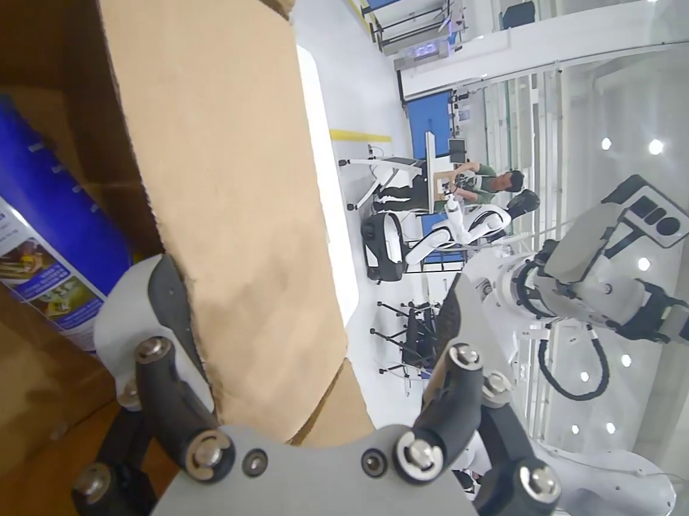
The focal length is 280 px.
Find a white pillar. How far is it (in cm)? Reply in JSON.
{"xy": [597, 34], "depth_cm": 352.0}
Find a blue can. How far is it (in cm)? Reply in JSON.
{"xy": [21, 225], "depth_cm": 12.2}
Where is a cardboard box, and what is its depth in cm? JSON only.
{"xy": [160, 80], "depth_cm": 9.9}
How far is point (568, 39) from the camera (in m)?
3.723
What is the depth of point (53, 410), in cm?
17.1
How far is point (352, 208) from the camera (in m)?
2.550
